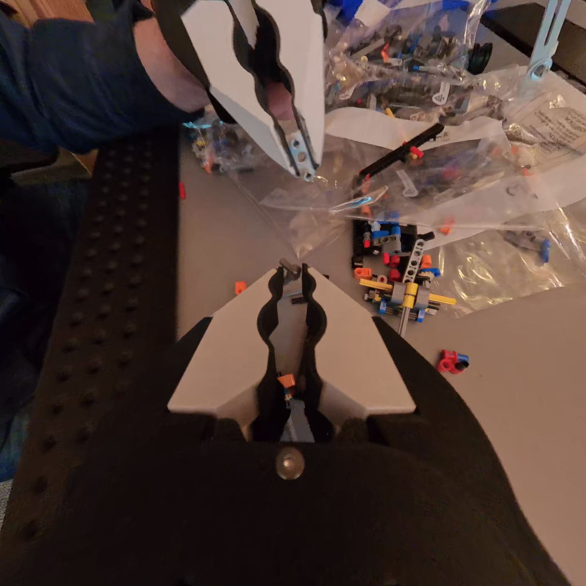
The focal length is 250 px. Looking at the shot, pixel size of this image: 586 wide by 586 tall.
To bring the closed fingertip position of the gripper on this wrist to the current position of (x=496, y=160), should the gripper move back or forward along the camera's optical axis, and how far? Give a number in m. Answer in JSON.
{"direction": "forward", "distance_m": 0.071}

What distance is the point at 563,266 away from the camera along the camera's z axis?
0.201m

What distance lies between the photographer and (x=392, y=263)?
8.31 inches

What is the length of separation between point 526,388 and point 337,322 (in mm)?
170

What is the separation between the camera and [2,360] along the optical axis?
285mm

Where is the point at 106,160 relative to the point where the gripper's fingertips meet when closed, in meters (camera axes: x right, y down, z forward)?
(-0.221, -0.142, 0.138)

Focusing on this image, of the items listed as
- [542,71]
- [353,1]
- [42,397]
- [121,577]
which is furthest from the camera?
[353,1]

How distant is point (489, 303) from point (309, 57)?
0.677 ft

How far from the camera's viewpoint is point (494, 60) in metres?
0.352

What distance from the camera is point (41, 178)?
60.8 centimetres

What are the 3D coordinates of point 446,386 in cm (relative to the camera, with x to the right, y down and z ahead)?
(4.3, 2.6, 6.9)

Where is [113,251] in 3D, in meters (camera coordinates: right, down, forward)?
(-0.164, -0.038, 0.225)

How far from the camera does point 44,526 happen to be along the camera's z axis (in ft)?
0.456

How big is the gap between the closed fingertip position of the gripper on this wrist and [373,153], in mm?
185

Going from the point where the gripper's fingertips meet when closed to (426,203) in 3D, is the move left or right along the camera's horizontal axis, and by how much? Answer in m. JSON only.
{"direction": "right", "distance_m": 0.129}

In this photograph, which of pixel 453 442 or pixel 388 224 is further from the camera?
pixel 388 224

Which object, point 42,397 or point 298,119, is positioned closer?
point 298,119

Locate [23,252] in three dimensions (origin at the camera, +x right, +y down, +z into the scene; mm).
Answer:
(-356, -53, 325)

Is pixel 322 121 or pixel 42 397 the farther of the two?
pixel 42 397

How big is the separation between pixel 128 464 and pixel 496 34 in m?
0.682

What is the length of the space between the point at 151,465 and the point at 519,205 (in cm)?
29.9

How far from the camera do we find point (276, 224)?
25.0 cm

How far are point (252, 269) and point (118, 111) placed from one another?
9.23 inches

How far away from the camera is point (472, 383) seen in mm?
172

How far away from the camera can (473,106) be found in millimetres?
248

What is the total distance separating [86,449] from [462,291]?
11.37 inches

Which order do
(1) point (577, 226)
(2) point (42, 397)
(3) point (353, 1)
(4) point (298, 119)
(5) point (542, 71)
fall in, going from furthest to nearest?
(3) point (353, 1) → (5) point (542, 71) → (1) point (577, 226) → (2) point (42, 397) → (4) point (298, 119)
